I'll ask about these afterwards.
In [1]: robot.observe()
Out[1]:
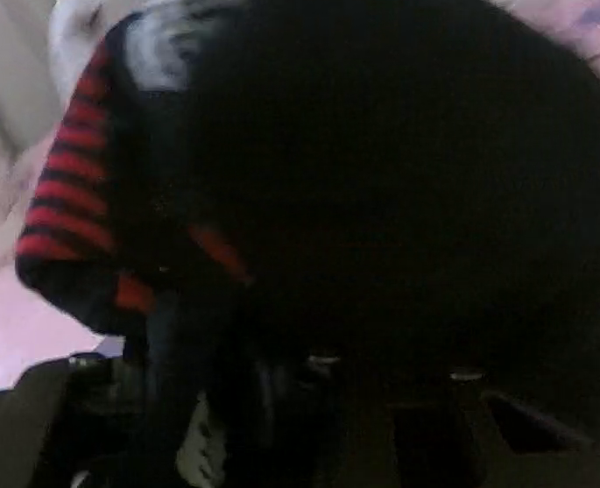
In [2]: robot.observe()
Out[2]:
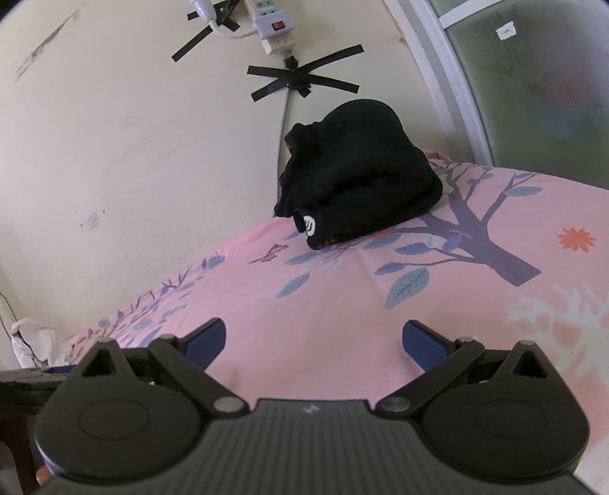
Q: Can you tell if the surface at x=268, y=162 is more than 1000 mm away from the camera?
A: Nope.
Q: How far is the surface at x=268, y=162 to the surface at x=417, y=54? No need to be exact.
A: 361 mm.
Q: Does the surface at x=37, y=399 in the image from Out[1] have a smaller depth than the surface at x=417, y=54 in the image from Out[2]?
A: Yep.
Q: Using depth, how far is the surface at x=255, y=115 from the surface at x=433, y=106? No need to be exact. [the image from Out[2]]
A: 349 mm.
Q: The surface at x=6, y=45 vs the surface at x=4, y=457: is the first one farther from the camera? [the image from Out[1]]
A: Yep.
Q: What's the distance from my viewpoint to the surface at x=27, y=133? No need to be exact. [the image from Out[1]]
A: 852 mm.
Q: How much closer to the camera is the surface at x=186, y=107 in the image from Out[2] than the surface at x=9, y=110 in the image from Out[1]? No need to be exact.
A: 394 mm.
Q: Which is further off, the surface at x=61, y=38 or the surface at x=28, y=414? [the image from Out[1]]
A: The surface at x=61, y=38.
